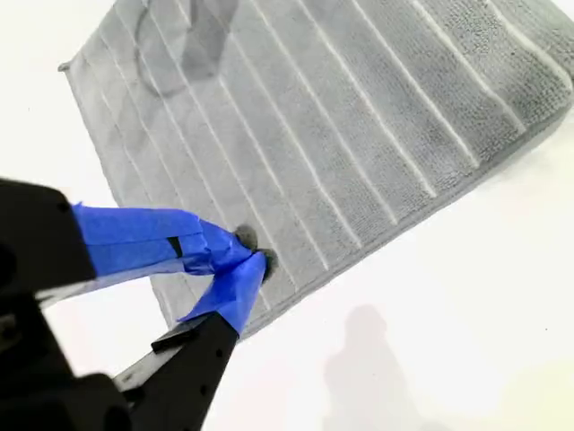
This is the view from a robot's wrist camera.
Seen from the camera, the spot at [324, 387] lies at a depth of 24.2 cm.
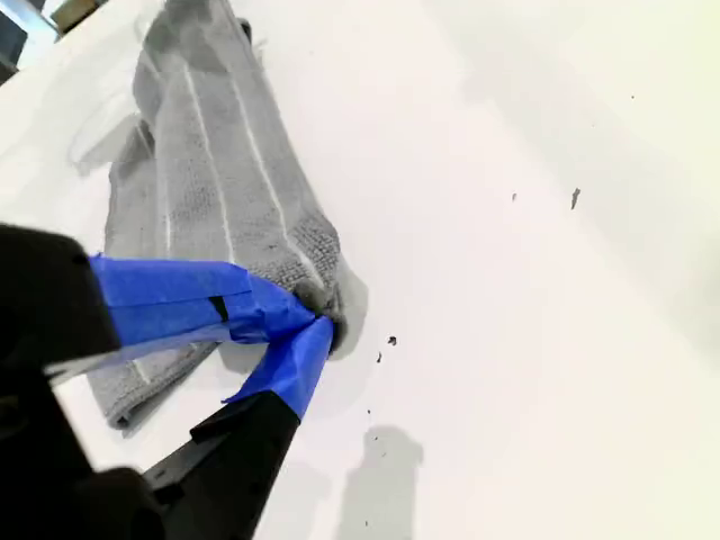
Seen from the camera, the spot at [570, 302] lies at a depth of 16.8 cm.
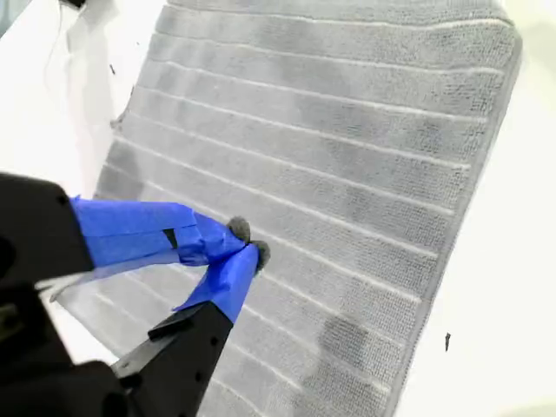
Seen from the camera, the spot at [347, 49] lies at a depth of 24.9 cm.
